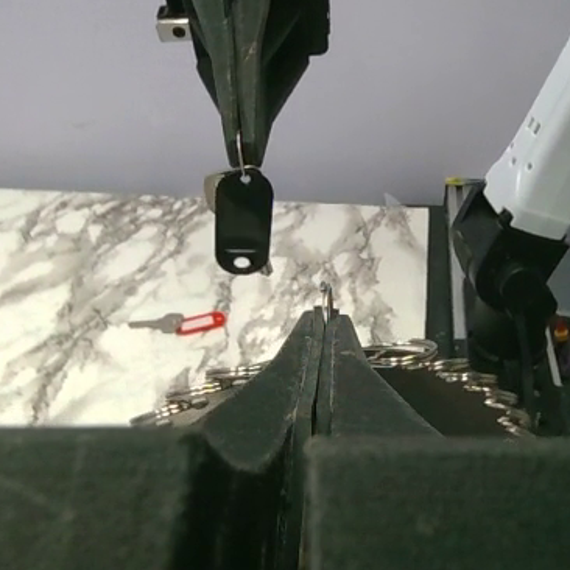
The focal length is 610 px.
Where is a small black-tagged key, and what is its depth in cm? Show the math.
Location: (243, 195)
Edges: (244, 172), (244, 273)
Apparent span = 273 − 172 = 101 px
Real span ≈ 4.1 cm
Depth = focal length × real span ÷ apparent span = 610 × 4.1 ÷ 101 = 24.8 cm
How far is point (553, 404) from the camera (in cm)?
49.4
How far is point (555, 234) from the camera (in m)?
0.446
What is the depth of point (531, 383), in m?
0.494
